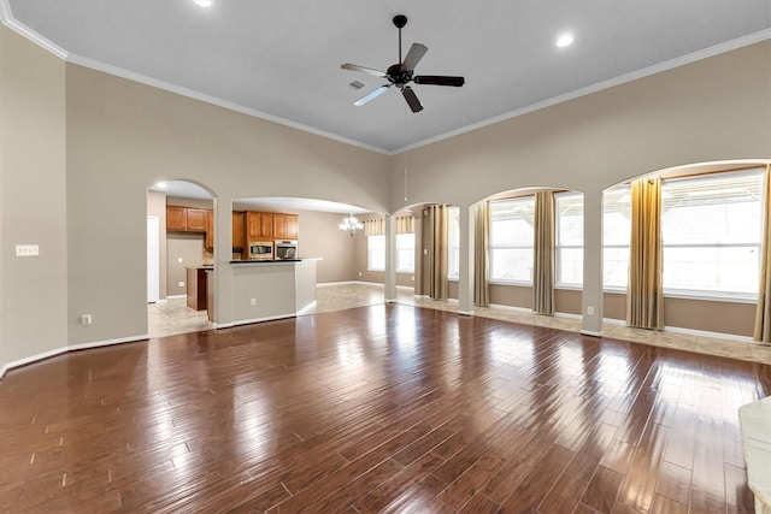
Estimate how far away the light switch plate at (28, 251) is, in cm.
352.1
